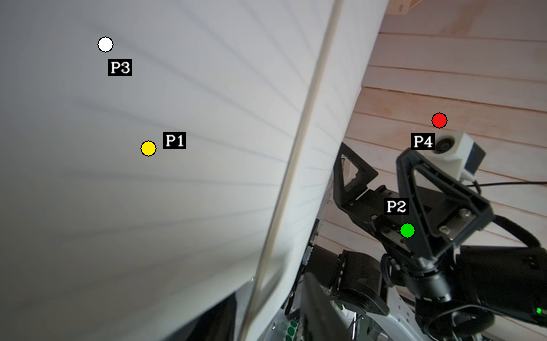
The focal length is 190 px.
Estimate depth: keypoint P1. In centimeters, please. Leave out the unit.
3.6
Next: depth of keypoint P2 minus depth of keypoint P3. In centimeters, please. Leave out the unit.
13.4
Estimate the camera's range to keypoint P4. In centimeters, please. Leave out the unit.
47.8
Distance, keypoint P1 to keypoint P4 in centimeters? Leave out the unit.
64.4
